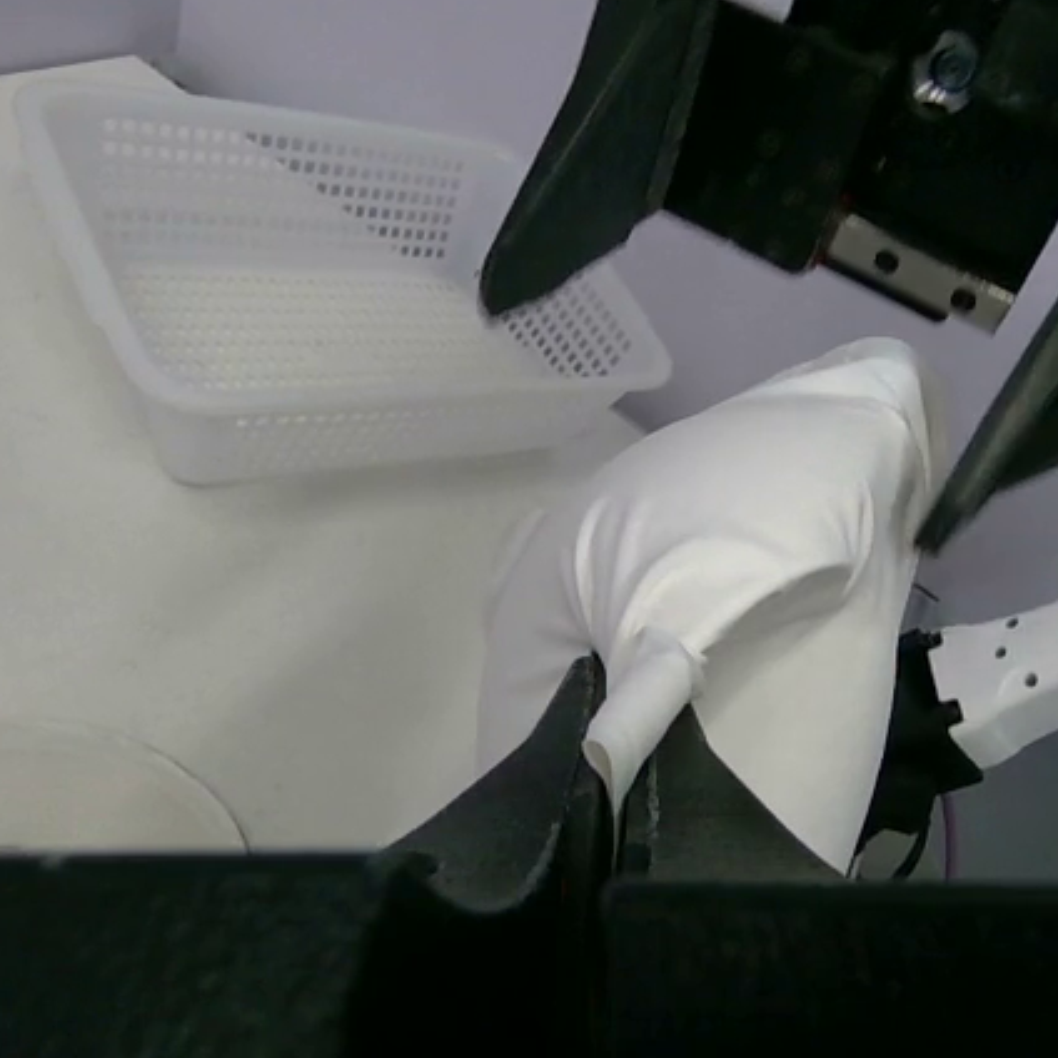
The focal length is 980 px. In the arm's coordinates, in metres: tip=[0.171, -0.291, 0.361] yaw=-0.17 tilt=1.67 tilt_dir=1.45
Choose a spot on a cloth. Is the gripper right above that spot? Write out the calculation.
Cloth: pixel (734, 565)
Where the gripper would land: (633, 681)
Offset right in the picture ≈ 0.003 m
Offset up in the picture ≈ 0.005 m
Picture right, in the arm's axes = (cos(yaw), sin(yaw)) = (cos(-0.17), sin(-0.17)) = (0.986, -0.169)
Picture up, in the arm's axes = (-sin(yaw), cos(yaw)) = (0.169, 0.986)
Move = offset right × picture right + offset up × picture up = 0.003 × (0.986, -0.169) + 0.005 × (0.169, 0.986) = (0.004, 0.004) m
Target = tip + move = (0.171, -0.291) + (0.004, 0.004) = (0.175, -0.287) m
Distance to move = √(0.004² + 0.004²) = 0.006 m
Lined up (within 0.02 m)? 0.006 < 0.02, so yes
